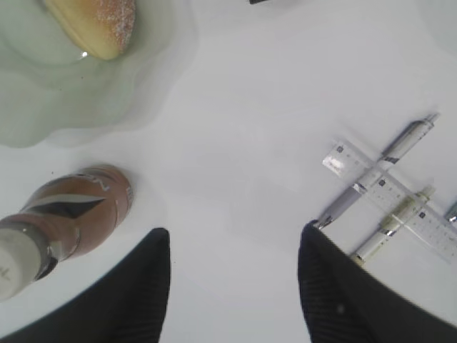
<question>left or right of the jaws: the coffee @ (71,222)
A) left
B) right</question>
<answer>A</answer>
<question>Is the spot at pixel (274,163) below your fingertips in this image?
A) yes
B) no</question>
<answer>B</answer>
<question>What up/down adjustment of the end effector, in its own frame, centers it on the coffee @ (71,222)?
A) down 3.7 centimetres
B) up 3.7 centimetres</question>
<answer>A</answer>
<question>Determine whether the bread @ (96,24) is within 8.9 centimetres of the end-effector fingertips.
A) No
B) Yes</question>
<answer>A</answer>
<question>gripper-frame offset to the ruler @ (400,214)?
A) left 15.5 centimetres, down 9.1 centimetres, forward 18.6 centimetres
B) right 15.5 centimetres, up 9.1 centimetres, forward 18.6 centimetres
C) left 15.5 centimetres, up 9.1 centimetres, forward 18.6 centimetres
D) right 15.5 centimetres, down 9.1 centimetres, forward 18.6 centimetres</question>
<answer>D</answer>
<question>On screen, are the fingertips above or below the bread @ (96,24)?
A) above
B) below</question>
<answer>B</answer>
